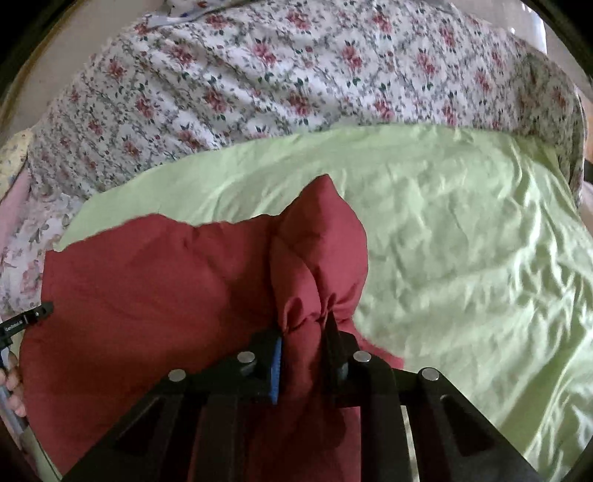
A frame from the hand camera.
Would you say pixel (x=455, y=163) lies more than 20 inches from where the camera is? (Y/N) N
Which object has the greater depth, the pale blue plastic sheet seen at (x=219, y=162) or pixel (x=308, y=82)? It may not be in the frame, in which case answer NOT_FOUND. NOT_FOUND
Report the depth value at the floral quilt seen at (x=296, y=81). (Unit: inches) Number only. It may not be in the frame, in which case answer NOT_FOUND. 11.3
Tell me the distance from the viewpoint to pixel (x=482, y=155). (Unit: inches) Number only. 10.4
How much distance lies between pixel (x=391, y=330) and the green sheet seen at (x=481, y=259), point to point? (Unit: inches) Number only. It may not be in the frame, in which case answer NOT_FOUND. 4.9
